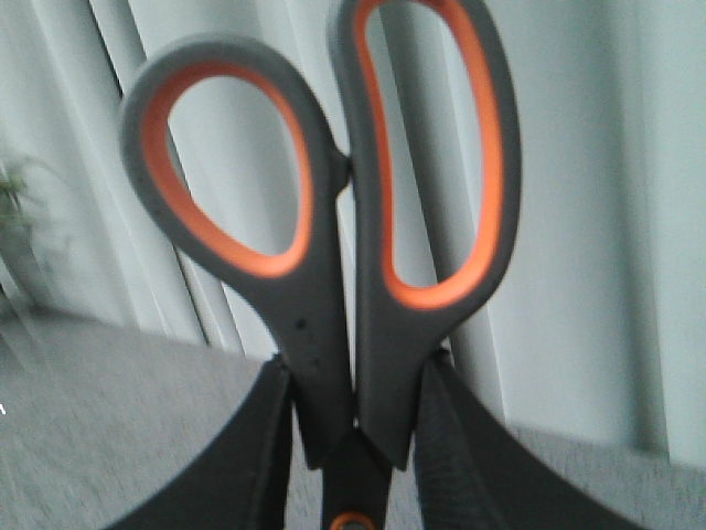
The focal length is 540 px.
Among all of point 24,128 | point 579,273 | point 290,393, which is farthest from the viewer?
point 24,128

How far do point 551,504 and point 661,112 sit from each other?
0.308 metres

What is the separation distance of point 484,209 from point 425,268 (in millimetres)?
331

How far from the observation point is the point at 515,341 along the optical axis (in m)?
0.407

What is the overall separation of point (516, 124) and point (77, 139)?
25.79 inches

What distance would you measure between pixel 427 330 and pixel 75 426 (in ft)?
1.862

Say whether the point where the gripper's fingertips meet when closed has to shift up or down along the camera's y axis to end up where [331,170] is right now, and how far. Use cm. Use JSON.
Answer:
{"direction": "up", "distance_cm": 4.8}

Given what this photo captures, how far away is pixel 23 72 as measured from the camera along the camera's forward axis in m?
0.646

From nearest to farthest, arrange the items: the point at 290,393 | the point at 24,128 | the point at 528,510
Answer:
the point at 528,510 → the point at 290,393 → the point at 24,128

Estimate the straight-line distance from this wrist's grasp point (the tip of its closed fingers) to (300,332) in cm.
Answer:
2.1

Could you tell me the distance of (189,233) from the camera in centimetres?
10.6

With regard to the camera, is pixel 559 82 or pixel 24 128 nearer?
pixel 559 82

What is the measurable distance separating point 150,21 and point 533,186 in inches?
14.26

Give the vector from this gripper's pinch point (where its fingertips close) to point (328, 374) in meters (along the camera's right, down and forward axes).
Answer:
(-0.007, -0.007, -0.006)

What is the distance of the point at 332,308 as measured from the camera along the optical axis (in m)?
0.109

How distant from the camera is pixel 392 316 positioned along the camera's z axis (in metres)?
0.110

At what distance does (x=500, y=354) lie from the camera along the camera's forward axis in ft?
1.375

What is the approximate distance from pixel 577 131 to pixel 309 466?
1.001ft

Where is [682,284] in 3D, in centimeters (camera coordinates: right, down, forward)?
(19.9, 1.9, 33.3)

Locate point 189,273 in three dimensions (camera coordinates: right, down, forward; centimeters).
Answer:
(-19.9, 2.3, 64.1)

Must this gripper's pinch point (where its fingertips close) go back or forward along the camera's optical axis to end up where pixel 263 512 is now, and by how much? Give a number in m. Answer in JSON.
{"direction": "back", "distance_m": 0.048}

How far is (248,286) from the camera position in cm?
10.8

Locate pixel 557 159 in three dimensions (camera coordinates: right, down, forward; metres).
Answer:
(0.131, -0.062, 0.356)

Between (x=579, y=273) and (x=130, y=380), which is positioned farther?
(x=130, y=380)

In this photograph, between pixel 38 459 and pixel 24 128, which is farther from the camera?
pixel 24 128

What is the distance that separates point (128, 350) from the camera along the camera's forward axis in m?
0.699

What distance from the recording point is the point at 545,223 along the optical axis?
368 millimetres
